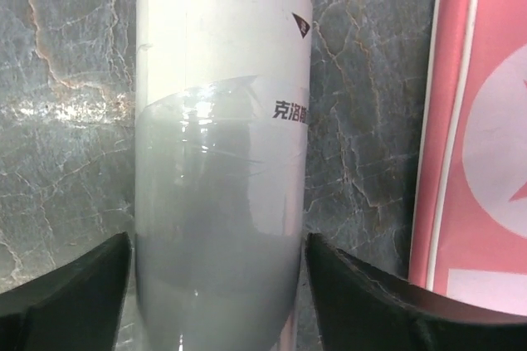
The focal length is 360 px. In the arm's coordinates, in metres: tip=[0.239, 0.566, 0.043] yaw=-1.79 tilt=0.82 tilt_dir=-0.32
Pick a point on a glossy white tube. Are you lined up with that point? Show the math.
Glossy white tube: pixel (221, 124)
Going straight down, the gripper lands at: (218, 240)
Error right in the image ≈ -0.002 m
Error up in the image ≈ 0.044 m
Image right, in the arm's axes = (cos(yaw), sin(yaw)) = (cos(-1.79), sin(-1.79)) = (-0.217, -0.976)
Image up, in the arm's axes = (-sin(yaw), cos(yaw)) = (0.976, -0.217)
Move = error right · image right + error up · image up = -0.002 · (-0.217, -0.976) + 0.044 · (0.976, -0.217) = (0.043, -0.008) m
New position = tip + move = (0.239, 0.566) + (0.043, -0.008) = (0.282, 0.558) m
Length of the move = √(0.043² + (-0.008)²) = 0.044 m
Lined up (within 0.02 m)? 0.044 ≥ 0.02, so no
